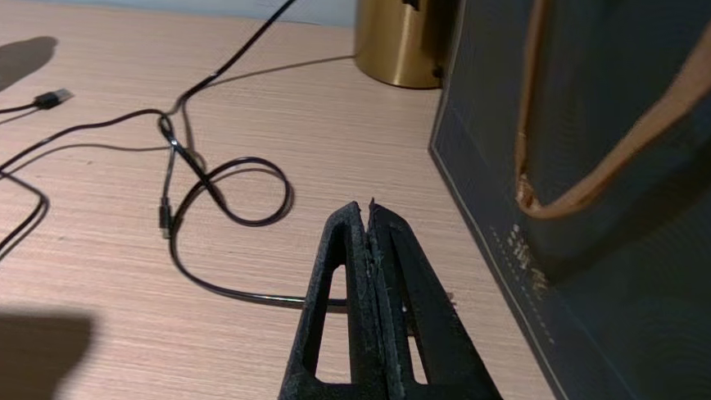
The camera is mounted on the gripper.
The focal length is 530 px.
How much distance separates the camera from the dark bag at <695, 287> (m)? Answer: ~0.20 m
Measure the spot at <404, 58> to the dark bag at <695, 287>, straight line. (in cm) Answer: ~36 cm
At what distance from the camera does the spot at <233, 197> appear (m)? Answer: ~0.40 m
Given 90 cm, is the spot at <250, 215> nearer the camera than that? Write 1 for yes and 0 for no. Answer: 1
